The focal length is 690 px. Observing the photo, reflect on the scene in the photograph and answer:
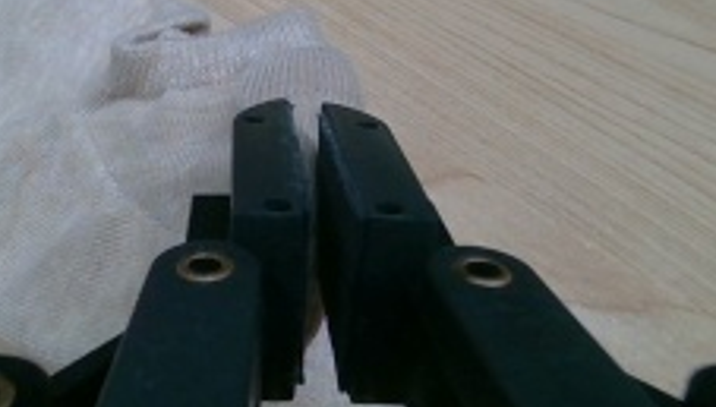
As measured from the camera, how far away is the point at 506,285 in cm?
7.2

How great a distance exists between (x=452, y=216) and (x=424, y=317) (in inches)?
3.67

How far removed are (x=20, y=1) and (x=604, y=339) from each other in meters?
0.144

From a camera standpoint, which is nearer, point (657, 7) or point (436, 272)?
point (436, 272)

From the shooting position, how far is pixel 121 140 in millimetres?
105

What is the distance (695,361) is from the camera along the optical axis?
16.1cm

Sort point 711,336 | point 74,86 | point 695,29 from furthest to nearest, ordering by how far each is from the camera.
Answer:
point 695,29 > point 711,336 > point 74,86

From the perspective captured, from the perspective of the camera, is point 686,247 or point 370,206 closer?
point 370,206

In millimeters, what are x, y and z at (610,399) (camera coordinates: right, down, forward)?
(19, 15, 59)

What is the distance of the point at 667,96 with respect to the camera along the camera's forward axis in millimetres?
202

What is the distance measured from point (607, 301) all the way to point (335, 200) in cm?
9.7

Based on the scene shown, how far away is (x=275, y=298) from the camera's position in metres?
0.078

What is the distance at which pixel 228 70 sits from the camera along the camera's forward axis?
109 mm

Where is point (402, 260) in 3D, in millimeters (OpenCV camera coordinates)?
(4, 6, 78)

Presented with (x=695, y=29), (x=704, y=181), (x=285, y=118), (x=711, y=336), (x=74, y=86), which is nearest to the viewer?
(x=285, y=118)

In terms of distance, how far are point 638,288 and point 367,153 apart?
0.101m

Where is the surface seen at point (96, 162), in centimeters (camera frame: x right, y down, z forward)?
(-4.2, -0.6, 10.4)

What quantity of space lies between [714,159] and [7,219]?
173 mm

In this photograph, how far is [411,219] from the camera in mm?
77

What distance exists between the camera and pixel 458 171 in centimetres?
17.3

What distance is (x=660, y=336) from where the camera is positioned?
162 millimetres

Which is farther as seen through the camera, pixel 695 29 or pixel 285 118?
pixel 695 29

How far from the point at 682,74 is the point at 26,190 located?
0.181 metres
